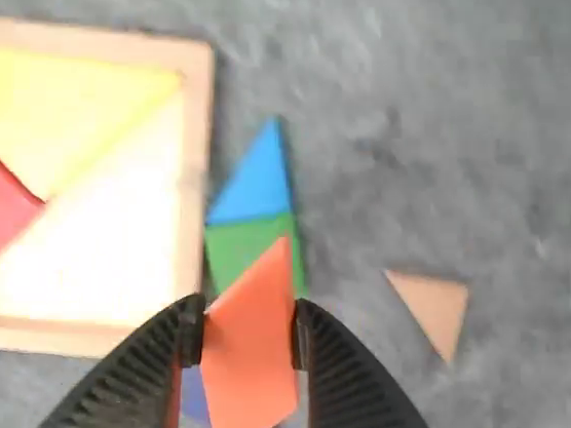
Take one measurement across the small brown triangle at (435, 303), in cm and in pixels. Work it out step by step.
Actual span ≈ 2.4 cm
Opposite edges: (414, 318), (464, 284)
Span in pixels = √((464 - 414)² + (318 - 284)²) = 60 px
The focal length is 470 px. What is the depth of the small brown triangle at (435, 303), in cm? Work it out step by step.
Depth = focal length · actual span / span in pixels = 470 · 2.4 / 60 = 18.8 cm
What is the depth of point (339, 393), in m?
0.091
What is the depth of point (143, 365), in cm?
9.5
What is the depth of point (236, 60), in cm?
16.5
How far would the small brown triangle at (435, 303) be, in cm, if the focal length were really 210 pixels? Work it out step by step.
Depth = focal length · actual span / span in pixels = 210 · 2.4 / 60 = 8.4 cm
